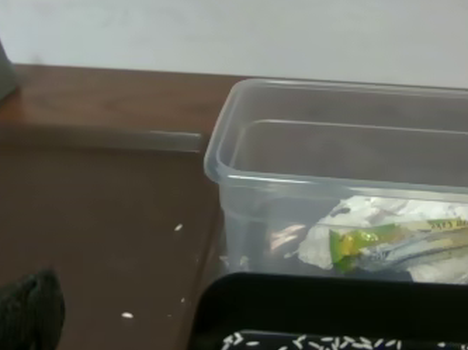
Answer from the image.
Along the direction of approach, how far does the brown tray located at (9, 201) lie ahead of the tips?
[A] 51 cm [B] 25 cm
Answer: [B]
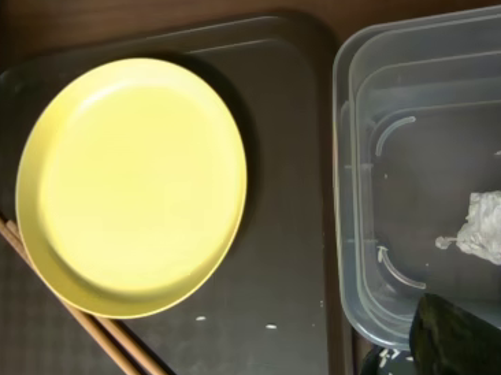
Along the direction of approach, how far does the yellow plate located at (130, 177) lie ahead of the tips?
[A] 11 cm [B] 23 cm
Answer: [B]
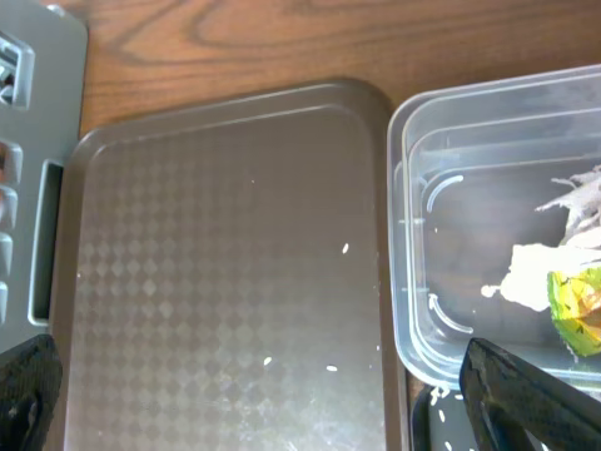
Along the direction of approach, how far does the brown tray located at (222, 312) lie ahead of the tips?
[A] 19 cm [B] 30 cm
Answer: [A]
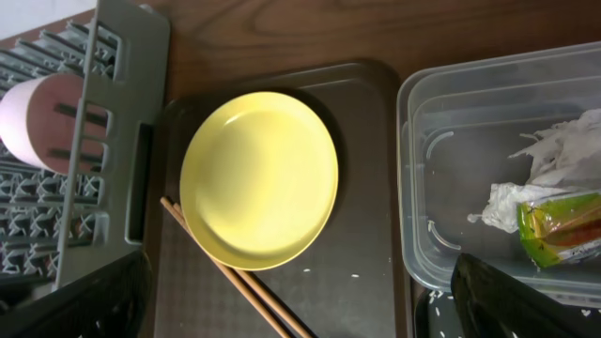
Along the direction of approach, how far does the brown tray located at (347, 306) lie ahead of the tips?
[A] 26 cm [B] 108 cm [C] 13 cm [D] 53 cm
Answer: [C]
